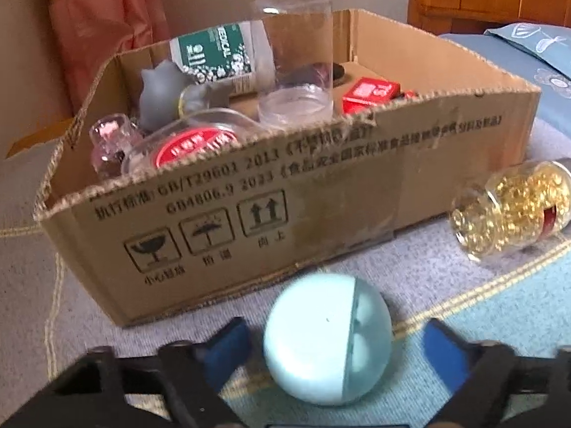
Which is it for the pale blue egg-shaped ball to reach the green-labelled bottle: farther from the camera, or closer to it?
farther
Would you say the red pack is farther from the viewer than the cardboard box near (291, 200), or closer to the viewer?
farther
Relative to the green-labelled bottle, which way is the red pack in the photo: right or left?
right
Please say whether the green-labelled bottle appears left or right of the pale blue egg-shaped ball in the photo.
left
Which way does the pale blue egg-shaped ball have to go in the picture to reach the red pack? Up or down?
up
